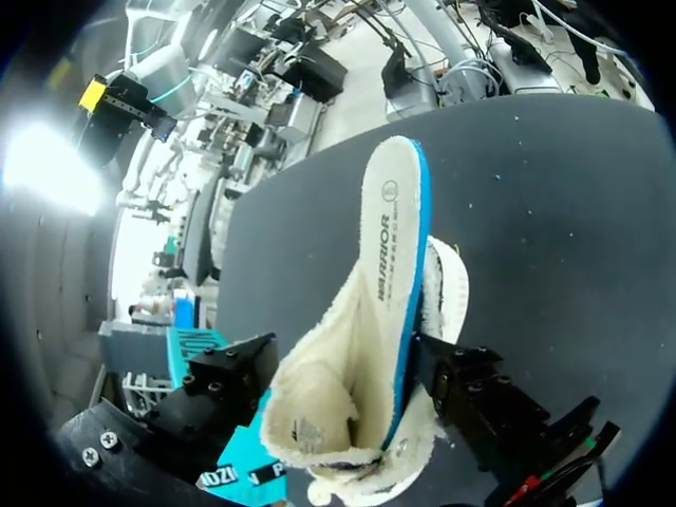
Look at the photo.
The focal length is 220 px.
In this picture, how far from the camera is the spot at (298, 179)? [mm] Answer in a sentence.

The spot at (298, 179) has a depth from the camera of 344 mm.

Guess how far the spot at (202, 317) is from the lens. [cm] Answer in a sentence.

From where the picture was taken, the spot at (202, 317) is about 108.5 cm away.

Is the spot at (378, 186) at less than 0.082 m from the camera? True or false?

False

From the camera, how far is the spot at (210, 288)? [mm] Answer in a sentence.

From the lens, the spot at (210, 288) is about 1113 mm away.

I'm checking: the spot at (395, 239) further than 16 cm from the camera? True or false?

False

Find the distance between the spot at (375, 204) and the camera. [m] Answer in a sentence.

The estimated depth of the spot at (375, 204) from the camera is 0.128 m.

